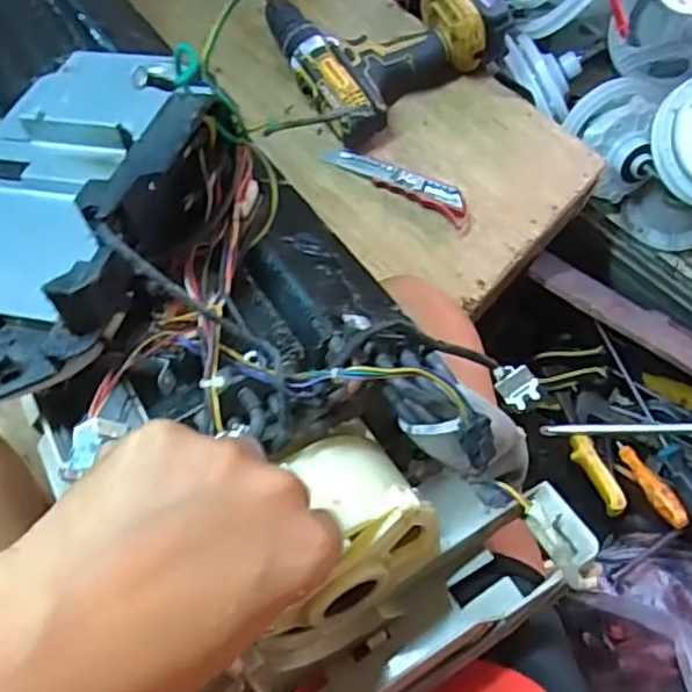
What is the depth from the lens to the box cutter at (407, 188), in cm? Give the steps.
Edge pixels: (328, 152), (468, 223)
Actual size across the line of sight ≈ 15.9 cm
Size in pixels = √((468 − 328)² + (223 − 152)²) = 157 px
Focal length ≈ 690 px
Distance = focal length × actual size ÷ size in pixels = 690 × 15.9 ÷ 157 = 69.9 cm
